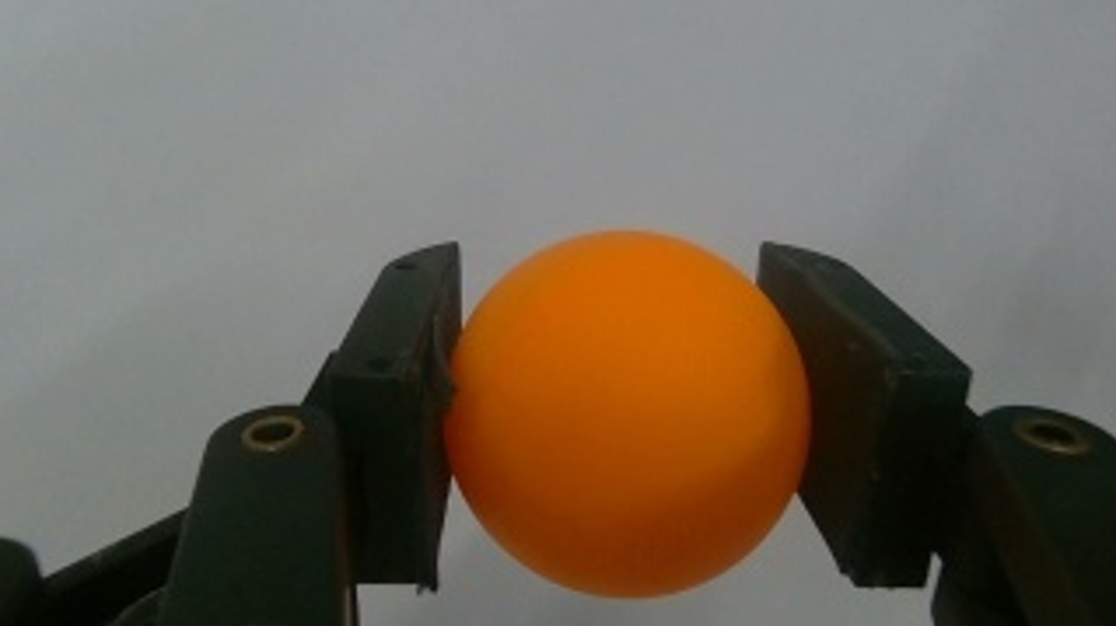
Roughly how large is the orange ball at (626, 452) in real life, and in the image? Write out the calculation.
Physical size ≈ 4.3 cm
Endpoints: (626, 232), (626, 596)
Size in the image = 596 - 232 = 364 px
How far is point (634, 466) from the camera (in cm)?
8.0
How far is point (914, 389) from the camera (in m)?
0.075
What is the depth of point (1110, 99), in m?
0.262
